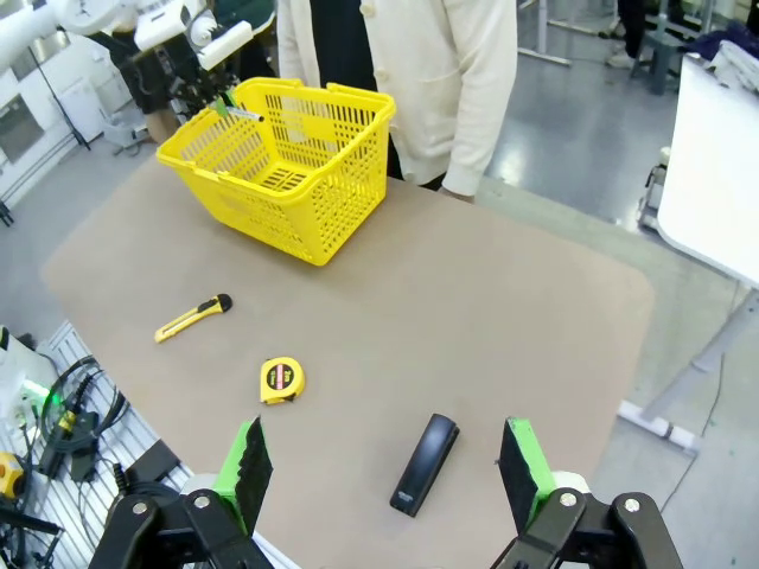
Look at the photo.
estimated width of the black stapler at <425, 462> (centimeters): 3.5
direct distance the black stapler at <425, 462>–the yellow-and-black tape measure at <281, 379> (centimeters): 22.1
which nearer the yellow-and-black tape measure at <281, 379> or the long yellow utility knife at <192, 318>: yellow-and-black tape measure
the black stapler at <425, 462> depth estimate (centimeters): 43.3
